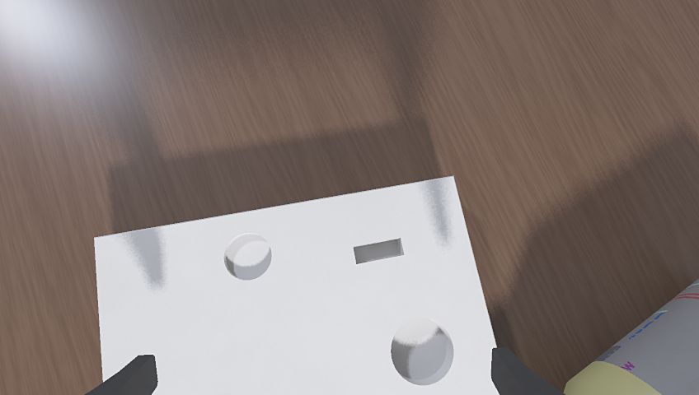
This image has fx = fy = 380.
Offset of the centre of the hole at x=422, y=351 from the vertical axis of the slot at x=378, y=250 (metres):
0.042
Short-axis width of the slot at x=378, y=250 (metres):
0.007
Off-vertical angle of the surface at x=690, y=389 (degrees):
54
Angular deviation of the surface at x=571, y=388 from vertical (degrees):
14
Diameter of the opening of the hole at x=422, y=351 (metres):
0.025
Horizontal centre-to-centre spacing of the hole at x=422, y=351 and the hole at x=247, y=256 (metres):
0.078
